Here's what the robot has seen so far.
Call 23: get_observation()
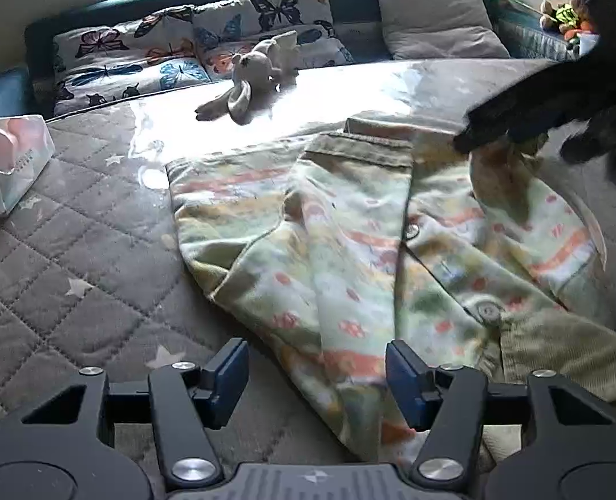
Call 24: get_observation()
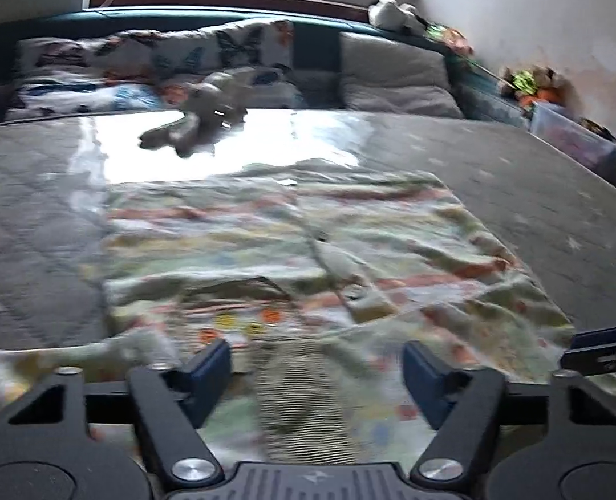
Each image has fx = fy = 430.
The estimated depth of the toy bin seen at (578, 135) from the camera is 1.42 m.
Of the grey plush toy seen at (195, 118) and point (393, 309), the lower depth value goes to point (393, 309).
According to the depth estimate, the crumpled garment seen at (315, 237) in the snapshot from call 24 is 0.34 m from the camera.
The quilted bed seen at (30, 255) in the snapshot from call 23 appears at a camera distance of 0.29 m.
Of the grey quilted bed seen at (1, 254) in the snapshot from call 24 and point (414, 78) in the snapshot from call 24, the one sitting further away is point (414, 78) in the snapshot from call 24.
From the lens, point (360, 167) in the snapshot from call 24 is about 0.47 m away.
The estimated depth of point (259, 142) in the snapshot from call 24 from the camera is 0.49 m.
